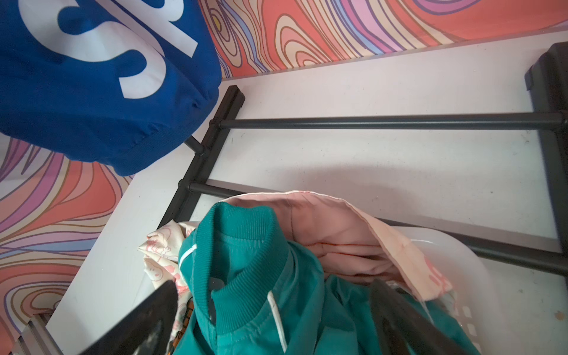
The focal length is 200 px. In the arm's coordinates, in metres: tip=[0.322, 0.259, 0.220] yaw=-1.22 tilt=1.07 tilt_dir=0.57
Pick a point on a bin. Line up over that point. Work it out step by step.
Bin: pixel (454, 255)
Going straight down, the gripper lands at: (309, 299)
Gap right in the picture ≈ 0.112 m
Gap up in the picture ≈ 0.029 m
Picture right, in the arm's axes = (cos(yaw), sin(yaw)) = (cos(-1.22), sin(-1.22)) = (0.344, -0.939)
Picture up, in the arm's axes = (-sin(yaw), cos(yaw)) = (0.939, 0.344)
Move = gap right × picture right + gap up × picture up = 0.112 × (0.344, -0.939) + 0.029 × (0.939, 0.344) = (0.066, -0.095) m
Target = tip + move = (0.322, 0.259) + (0.066, -0.095) = (0.388, 0.164) m
Length of the move = √(0.066² + (-0.095)²) = 0.116 m
Lined up before moving (within 0.02 m)? 0.116 ≥ 0.02, so no
